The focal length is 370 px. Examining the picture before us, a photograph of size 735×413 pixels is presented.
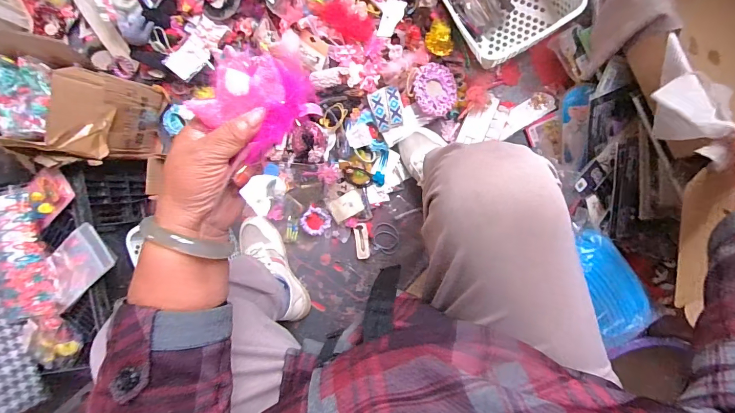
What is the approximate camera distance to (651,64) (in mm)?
523

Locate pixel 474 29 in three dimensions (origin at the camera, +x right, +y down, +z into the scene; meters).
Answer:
(0.204, -0.339, 0.706)

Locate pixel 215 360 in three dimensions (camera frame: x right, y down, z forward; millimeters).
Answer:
(-130, 132, 314)

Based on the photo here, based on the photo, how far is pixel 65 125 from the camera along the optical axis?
0.610m

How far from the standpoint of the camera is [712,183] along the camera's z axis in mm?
470

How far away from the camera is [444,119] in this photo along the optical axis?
74.7cm

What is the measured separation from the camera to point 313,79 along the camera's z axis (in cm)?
69.3

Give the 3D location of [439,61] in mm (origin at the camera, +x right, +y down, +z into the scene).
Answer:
(144, -288, 731)

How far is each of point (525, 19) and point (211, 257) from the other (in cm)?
72.5

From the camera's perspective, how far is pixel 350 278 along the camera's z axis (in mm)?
817

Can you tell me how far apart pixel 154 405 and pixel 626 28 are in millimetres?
705

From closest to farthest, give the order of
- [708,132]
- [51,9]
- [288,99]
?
[288,99] → [708,132] → [51,9]

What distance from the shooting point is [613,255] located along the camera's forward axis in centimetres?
59.4

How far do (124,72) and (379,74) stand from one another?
1.950 feet

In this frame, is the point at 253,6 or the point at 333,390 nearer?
the point at 333,390

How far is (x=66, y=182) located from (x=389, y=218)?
602 millimetres

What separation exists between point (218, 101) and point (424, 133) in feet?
1.657

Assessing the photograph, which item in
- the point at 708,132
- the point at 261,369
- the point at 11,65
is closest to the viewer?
the point at 261,369

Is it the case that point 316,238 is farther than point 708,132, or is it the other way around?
point 316,238

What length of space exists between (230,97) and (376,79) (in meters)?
0.465

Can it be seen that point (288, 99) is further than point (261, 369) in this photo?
No

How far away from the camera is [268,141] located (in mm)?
297

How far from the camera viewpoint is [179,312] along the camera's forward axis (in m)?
0.292
